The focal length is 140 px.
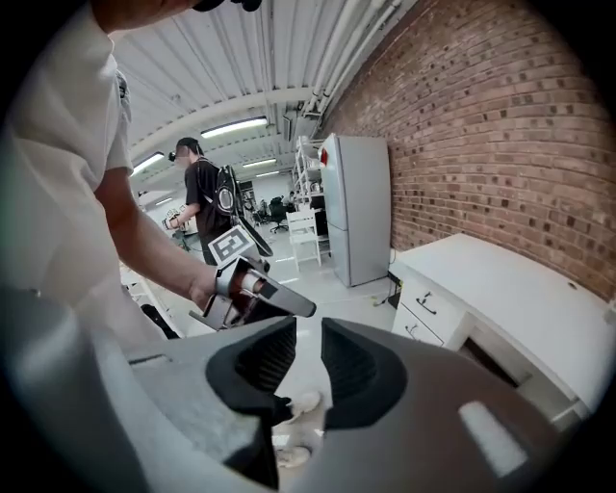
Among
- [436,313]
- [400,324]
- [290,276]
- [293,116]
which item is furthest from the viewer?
[293,116]

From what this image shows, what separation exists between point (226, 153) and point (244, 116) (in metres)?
2.298

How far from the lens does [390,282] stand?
1557 mm

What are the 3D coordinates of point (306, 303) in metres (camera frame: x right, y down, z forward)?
(-0.004, 0.082, 0.198)

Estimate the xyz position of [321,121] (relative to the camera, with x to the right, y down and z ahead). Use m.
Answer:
(0.285, -2.770, 2.667)

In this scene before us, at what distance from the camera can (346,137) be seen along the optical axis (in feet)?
3.568

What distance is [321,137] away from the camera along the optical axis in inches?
121.76

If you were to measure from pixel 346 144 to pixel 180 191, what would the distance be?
6.209m

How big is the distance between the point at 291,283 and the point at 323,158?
155.2 cm

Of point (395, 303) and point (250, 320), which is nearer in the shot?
point (250, 320)

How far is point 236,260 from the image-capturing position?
0.200 metres

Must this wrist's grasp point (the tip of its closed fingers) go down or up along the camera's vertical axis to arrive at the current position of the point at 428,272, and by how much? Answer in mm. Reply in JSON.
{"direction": "down", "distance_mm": 50}

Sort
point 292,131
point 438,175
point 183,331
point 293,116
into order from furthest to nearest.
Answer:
point 292,131, point 293,116, point 183,331, point 438,175

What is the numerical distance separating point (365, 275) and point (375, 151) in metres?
1.312

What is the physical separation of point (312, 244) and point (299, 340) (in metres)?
2.209

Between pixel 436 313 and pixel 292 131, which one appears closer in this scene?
pixel 436 313

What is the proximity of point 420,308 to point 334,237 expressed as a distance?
1230 mm

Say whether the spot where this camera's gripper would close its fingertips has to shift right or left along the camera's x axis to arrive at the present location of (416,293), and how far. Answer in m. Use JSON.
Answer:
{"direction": "right", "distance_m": 0.506}

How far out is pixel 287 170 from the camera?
5141 mm

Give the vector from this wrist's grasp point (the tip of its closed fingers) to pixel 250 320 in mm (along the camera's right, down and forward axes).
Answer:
(-86, 66, 103)

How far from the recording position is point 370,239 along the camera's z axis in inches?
57.25

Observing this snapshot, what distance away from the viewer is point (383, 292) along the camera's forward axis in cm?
144.7

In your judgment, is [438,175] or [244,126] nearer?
[438,175]

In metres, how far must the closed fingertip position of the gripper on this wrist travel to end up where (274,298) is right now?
0.099

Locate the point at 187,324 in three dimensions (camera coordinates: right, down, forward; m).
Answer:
(-1.454, 0.932, 1.312)

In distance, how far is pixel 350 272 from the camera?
1555mm

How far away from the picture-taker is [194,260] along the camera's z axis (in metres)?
0.217
